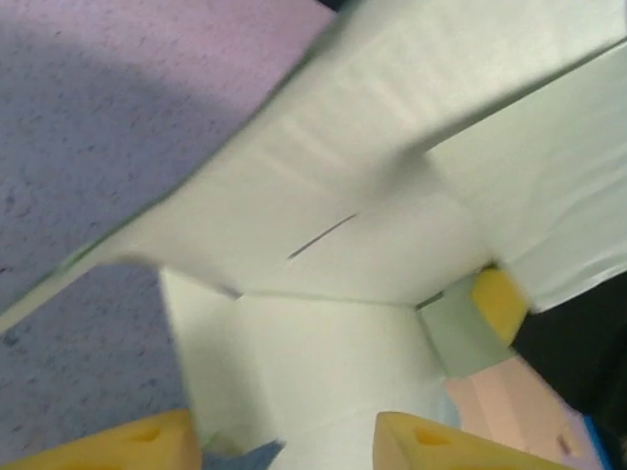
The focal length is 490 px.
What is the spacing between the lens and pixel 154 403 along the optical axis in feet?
0.804

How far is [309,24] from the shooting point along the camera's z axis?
1.886ft

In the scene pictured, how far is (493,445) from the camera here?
76 mm

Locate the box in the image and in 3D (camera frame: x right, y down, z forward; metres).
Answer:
(319, 372), at (0.002, 0.041, 0.146)

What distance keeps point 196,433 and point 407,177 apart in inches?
2.69

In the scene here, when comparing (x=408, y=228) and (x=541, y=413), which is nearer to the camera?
(x=408, y=228)

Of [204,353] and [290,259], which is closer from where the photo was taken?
[204,353]

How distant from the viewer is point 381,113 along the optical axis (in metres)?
0.086

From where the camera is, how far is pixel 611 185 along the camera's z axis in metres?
0.088

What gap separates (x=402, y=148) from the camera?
9.8 cm

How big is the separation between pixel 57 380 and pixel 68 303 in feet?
0.127

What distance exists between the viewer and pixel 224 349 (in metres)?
0.109

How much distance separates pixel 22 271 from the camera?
227mm

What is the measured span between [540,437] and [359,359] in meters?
0.450

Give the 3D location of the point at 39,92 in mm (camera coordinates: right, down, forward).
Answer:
(-160, -83, 279)

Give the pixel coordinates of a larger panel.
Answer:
[382, 168]

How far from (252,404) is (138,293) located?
175mm

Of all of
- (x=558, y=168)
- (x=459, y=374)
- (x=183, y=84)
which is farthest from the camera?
(x=183, y=84)

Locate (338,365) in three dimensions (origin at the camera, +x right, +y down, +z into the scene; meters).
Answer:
(0.008, 0.042, 0.157)
